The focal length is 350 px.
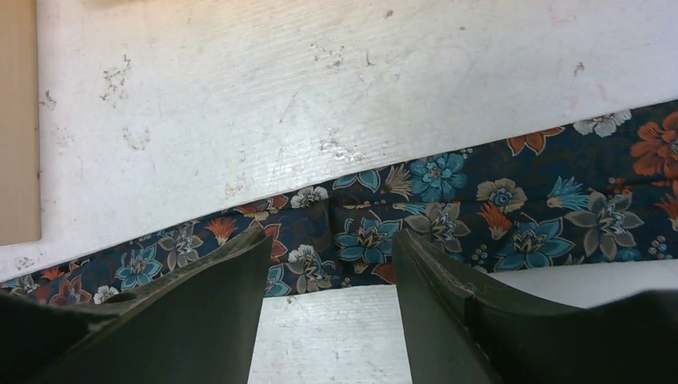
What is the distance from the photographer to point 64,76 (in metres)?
0.267

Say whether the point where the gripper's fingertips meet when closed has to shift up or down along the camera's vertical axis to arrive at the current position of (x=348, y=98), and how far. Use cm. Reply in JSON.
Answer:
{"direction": "up", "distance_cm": 7.5}

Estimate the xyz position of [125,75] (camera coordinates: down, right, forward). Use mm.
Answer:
(-85, -155, 252)

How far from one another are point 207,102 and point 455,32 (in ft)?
0.534

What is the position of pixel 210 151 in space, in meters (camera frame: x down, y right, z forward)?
(-0.027, -0.086, 0.236)

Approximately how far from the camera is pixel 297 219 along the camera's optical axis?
0.685ft

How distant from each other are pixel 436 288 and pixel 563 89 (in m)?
0.155

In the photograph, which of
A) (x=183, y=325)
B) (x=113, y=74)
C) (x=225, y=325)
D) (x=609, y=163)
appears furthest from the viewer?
(x=113, y=74)

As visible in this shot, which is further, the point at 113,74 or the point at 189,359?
the point at 113,74

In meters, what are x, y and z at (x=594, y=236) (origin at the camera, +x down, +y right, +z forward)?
(0.023, 0.130, 0.174)

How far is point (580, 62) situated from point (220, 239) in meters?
0.229

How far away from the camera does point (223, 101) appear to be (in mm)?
232

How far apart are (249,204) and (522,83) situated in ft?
0.571

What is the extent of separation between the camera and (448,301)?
0.255 ft

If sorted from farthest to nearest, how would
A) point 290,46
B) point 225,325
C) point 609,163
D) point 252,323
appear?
point 290,46, point 609,163, point 252,323, point 225,325

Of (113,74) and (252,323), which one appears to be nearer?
(252,323)

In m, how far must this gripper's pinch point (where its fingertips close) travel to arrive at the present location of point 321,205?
0.057

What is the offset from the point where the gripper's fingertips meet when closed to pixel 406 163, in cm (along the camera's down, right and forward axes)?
(-3.4, 4.3, 5.1)

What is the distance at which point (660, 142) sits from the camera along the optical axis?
0.166m

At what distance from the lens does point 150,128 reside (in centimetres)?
24.8

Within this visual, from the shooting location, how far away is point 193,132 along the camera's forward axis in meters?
0.239

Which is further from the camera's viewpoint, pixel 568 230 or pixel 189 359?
pixel 568 230

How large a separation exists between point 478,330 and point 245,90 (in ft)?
0.682

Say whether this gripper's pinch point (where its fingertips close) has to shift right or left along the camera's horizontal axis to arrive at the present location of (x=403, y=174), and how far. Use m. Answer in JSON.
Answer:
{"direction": "right", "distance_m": 0.042}

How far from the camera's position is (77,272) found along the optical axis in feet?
0.820

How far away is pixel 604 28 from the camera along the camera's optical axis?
17.5 centimetres

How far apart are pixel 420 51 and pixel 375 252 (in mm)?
118
